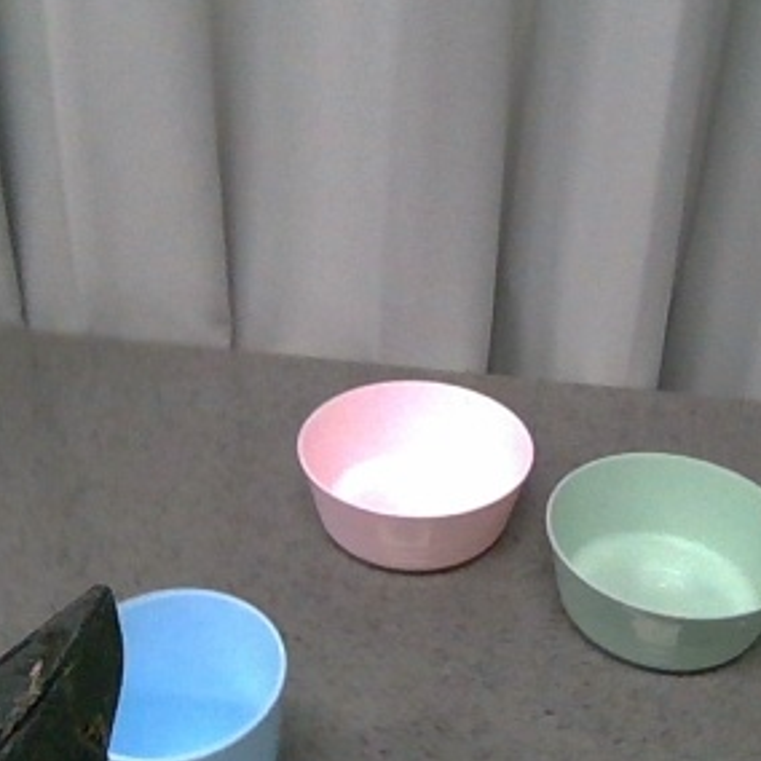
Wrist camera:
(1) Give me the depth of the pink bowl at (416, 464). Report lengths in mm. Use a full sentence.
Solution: In this image, the depth of the pink bowl at (416, 464) is roughly 600 mm.
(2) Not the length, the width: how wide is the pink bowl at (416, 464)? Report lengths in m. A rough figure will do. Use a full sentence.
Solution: The real width of the pink bowl at (416, 464) is roughly 0.11 m.
